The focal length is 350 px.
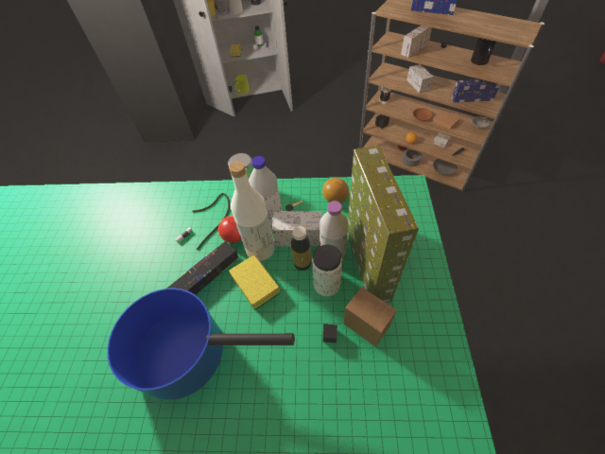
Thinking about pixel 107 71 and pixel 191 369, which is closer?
pixel 191 369

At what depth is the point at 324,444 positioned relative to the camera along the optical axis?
2.172ft

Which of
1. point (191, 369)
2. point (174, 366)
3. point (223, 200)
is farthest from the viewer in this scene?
point (223, 200)

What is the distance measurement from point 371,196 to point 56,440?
2.548ft

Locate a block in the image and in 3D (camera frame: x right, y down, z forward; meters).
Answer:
(330,333), at (0.060, 0.229, 0.753)

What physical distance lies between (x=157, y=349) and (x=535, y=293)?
1.600 meters

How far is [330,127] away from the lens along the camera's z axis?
2.343 metres

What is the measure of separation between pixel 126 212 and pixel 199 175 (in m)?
1.160

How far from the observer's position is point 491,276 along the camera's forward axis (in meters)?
1.649

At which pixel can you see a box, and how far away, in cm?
[378,223], 62.2 cm

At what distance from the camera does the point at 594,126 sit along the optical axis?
2.206 m

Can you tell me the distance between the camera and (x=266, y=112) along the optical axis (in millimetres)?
2477

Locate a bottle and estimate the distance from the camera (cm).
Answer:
(266, 186), 83.3 cm

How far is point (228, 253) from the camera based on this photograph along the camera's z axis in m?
0.876

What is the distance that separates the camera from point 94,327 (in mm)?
823

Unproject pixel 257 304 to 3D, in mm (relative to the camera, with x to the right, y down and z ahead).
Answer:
(-104, 178, 810)

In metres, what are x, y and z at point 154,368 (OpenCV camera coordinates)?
(-0.320, 0.305, 0.757)

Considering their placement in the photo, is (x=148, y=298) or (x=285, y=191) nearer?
(x=148, y=298)

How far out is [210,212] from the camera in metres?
1.007

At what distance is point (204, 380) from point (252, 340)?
167 millimetres
